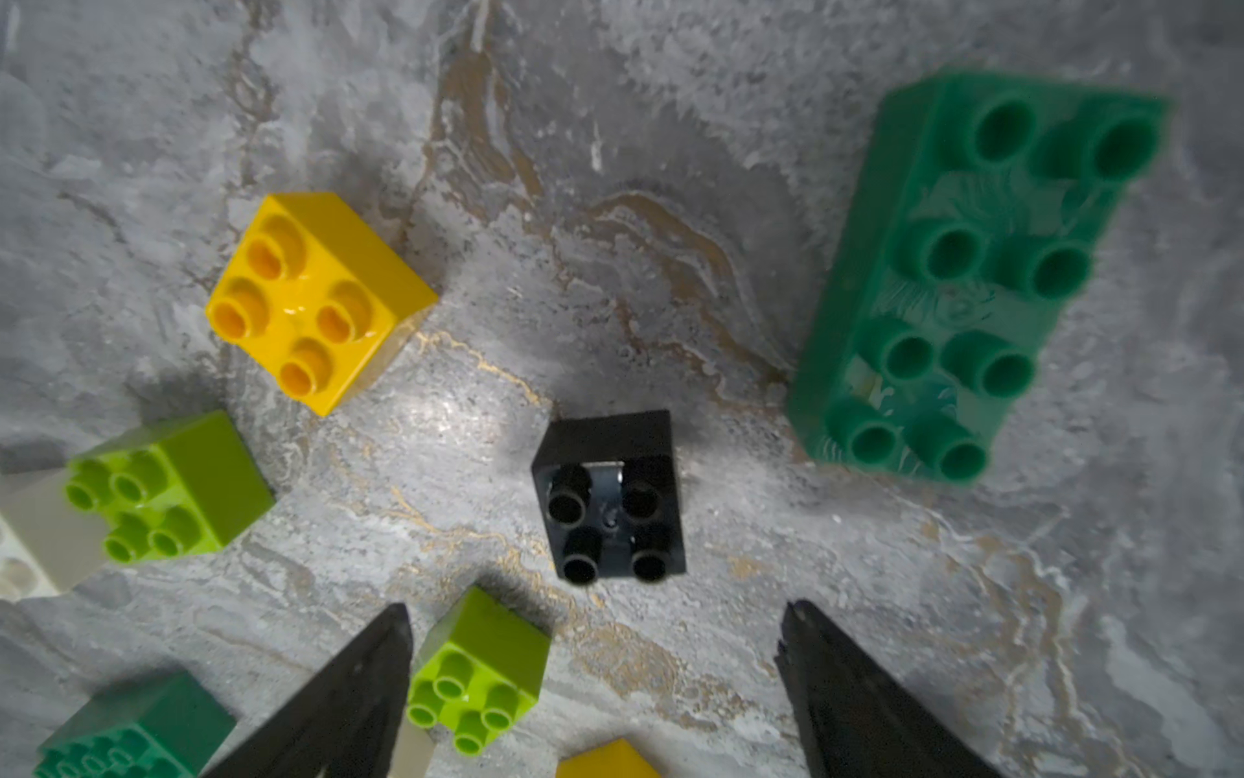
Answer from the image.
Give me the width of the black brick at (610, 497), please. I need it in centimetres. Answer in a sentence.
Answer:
To grasp the black brick at (610, 497), the gripper must open about 3.0 centimetres.
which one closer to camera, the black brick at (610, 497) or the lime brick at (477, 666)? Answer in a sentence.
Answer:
Checking the black brick at (610, 497) against the lime brick at (477, 666), the one with less depth is the black brick.
